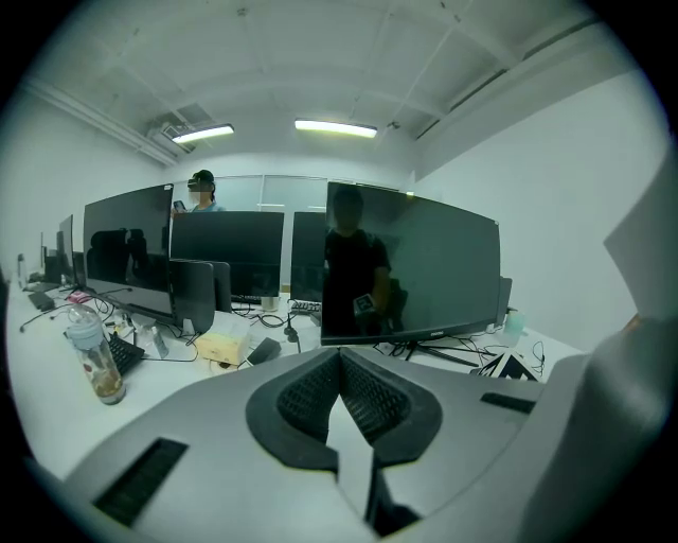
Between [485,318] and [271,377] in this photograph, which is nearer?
[271,377]

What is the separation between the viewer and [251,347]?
1.509ft

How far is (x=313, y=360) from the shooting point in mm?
87

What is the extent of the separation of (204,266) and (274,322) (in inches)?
14.50

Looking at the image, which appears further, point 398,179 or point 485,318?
point 398,179

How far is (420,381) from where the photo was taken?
6.0cm

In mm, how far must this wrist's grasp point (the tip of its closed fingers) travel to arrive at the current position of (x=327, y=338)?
258

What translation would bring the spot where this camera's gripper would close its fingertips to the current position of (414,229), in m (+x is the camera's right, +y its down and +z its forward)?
(0.182, -0.156, 0.268)

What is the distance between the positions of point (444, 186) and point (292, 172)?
2.716 meters

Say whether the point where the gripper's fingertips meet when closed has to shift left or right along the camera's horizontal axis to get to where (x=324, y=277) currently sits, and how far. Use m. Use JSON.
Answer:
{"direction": "left", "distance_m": 0.041}

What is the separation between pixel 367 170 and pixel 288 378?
354.3 centimetres

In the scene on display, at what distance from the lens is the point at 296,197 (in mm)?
2862

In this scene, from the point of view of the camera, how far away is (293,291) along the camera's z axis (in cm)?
69.6

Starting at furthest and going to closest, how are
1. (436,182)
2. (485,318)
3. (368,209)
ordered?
(436,182) → (485,318) → (368,209)

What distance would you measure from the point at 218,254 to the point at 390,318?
30.59 inches

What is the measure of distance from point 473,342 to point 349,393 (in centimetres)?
73.4

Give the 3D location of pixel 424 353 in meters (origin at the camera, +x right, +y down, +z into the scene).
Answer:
(0.286, 0.283, 0.472)

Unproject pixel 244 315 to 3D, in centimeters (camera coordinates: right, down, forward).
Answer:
(-44.6, 21.2, 67.3)

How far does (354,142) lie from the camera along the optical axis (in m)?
2.767

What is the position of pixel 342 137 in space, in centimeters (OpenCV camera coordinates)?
(6.1, -270.8, 272.5)

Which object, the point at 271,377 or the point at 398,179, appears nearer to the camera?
the point at 271,377

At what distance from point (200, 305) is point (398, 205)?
0.679 metres

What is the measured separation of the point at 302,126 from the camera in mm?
1953

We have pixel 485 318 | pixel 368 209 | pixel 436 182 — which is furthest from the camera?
pixel 436 182

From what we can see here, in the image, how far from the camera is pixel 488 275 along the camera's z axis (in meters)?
0.437

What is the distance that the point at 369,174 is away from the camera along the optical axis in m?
2.913

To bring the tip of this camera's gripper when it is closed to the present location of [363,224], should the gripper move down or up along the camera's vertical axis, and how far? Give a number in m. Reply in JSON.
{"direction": "up", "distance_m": 0.158}
